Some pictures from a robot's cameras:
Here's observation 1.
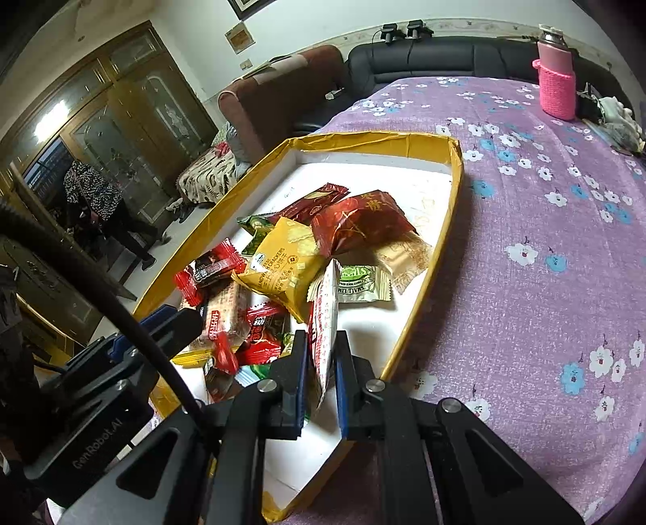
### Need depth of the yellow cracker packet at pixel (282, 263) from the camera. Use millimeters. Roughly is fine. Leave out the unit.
173

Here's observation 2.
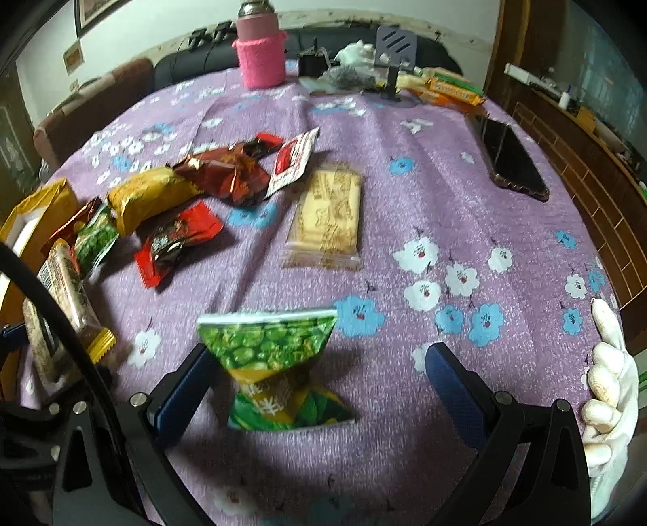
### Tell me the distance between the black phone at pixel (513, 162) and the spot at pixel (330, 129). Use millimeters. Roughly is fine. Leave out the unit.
202

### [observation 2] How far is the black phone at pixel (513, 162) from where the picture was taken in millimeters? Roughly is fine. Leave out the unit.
189

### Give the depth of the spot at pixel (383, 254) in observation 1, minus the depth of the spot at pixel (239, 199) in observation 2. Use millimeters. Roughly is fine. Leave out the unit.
23

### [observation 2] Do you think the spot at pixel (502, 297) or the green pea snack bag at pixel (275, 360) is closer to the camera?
green pea snack bag at pixel (275, 360)

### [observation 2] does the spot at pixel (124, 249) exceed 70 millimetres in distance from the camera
Yes

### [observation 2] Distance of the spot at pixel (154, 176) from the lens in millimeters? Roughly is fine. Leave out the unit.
146

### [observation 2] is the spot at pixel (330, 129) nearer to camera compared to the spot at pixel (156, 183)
No

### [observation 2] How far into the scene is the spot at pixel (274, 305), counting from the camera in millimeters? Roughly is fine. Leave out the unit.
125

